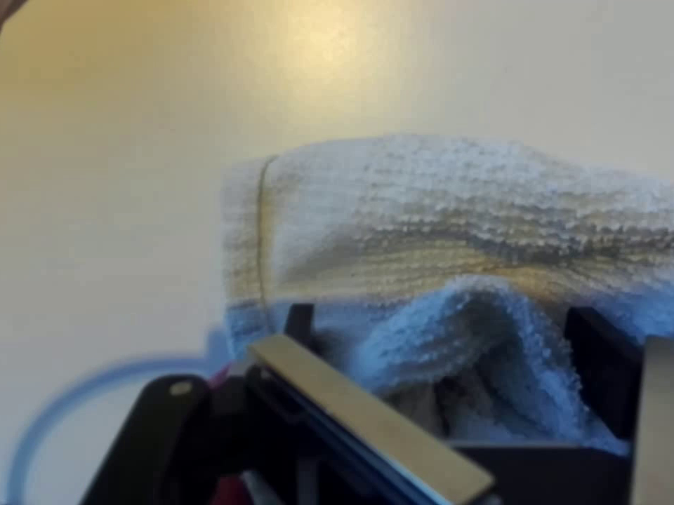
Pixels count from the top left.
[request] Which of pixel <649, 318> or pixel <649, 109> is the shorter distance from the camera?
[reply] pixel <649, 318>
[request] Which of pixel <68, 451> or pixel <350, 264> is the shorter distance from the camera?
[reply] pixel <350, 264>
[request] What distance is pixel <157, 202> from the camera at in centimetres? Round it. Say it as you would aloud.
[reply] nineteen centimetres
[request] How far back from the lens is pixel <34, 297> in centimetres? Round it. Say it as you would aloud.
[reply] twenty centimetres
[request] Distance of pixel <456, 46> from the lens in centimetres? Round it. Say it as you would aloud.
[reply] seventeen centimetres
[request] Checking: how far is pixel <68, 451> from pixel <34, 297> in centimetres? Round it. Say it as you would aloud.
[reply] six centimetres
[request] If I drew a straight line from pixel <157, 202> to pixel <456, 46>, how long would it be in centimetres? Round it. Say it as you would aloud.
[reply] twelve centimetres
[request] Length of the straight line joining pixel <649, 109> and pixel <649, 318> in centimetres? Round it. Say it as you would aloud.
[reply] seven centimetres
